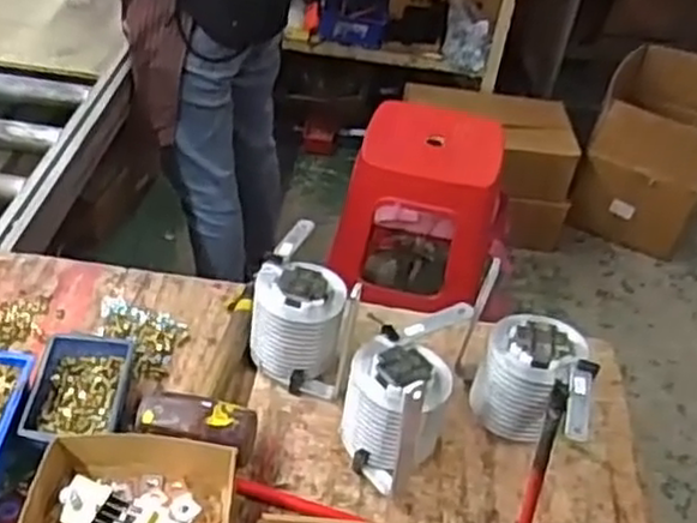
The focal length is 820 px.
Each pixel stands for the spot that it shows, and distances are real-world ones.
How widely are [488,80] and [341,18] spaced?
476mm

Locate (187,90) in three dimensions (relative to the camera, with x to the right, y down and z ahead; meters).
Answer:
(-0.305, -0.319, 1.550)

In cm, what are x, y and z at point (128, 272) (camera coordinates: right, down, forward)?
(-28.0, 1.4, 102.0)

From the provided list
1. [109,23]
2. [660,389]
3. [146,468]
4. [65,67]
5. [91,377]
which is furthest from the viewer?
[660,389]

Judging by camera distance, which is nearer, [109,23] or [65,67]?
[65,67]

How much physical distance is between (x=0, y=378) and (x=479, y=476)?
496 millimetres

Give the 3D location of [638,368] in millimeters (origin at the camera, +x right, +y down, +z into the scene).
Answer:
(730, 280, 2188)

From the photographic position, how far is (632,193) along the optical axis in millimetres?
2426

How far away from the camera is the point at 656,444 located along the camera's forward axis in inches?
76.45

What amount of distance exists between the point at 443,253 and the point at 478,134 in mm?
261

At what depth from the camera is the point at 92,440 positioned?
76.1 centimetres

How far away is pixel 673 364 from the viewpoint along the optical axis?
219.5cm

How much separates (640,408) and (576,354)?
4.239 ft

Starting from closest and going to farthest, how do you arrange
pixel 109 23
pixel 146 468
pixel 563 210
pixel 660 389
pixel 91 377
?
pixel 146 468 < pixel 91 377 < pixel 109 23 < pixel 660 389 < pixel 563 210

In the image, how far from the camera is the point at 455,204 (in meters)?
1.78

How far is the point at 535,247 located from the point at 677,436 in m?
0.69

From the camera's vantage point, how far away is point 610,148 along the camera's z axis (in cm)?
242.1

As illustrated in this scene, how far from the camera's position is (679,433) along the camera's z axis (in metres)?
1.94

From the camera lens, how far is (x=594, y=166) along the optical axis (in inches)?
97.25

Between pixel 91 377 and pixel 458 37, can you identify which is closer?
pixel 91 377

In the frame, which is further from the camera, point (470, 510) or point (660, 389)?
point (660, 389)

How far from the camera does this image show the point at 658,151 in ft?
7.66

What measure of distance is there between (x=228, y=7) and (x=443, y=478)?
987mm
